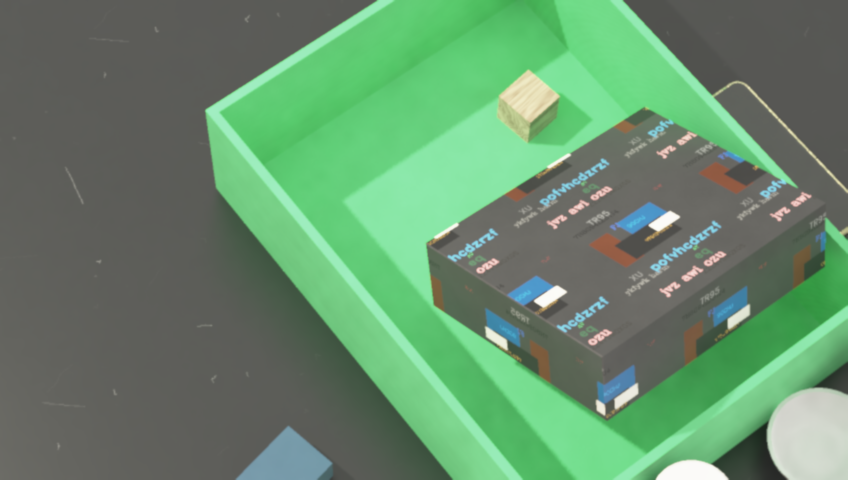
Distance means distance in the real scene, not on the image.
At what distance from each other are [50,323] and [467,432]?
0.350 metres

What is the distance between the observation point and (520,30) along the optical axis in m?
1.759

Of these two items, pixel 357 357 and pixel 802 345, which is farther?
pixel 357 357

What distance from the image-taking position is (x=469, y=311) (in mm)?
1531

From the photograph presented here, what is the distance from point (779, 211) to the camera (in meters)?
1.522

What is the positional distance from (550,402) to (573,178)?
16.9 centimetres

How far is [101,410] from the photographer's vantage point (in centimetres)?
161.1

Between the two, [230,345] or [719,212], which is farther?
[230,345]

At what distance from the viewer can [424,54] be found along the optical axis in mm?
1737

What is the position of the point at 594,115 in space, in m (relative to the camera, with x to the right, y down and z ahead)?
(0.133, -0.097, 1.726)

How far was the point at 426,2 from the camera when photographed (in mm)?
1669

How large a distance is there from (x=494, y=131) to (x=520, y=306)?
0.276 m

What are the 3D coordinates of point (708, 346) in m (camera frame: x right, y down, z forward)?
(0.194, 0.072, 1.503)

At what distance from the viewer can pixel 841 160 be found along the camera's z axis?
171.6 cm

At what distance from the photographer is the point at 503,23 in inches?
69.35

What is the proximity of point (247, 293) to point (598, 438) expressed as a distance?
0.284 m

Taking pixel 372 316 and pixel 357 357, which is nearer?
pixel 372 316
